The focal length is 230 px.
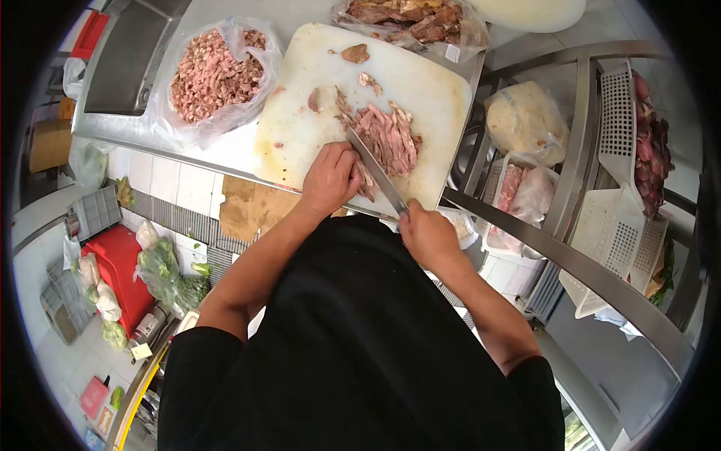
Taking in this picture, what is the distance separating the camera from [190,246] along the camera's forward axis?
1.370m

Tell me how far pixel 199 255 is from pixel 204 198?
439 mm

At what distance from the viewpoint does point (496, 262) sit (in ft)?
5.585

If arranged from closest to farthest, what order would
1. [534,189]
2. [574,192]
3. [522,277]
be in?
[574,192]
[534,189]
[522,277]

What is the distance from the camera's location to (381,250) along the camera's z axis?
0.416m

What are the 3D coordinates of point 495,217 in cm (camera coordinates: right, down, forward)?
(31.6, -2.1, 49.1)

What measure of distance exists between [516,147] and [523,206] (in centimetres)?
16.6

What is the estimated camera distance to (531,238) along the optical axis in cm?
38.0

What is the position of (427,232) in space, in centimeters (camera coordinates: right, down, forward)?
(9.3, 0.9, 33.0)

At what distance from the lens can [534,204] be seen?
0.511m

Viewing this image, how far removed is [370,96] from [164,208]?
1.747 m

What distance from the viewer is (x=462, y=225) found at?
4.516 ft

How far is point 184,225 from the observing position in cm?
132.3

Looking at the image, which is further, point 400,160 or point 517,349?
point 400,160

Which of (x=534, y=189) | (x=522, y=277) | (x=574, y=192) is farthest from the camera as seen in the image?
(x=522, y=277)

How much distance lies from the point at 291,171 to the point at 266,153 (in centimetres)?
6.3

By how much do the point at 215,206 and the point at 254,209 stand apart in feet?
0.947

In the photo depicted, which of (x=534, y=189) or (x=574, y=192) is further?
(x=534, y=189)

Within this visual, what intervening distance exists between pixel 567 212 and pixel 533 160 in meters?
0.287

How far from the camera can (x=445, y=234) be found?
1.077ft

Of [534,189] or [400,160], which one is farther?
[534,189]

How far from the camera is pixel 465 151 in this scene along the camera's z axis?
2.988 feet

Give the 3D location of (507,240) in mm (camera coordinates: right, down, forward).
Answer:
(437, 43, 606)
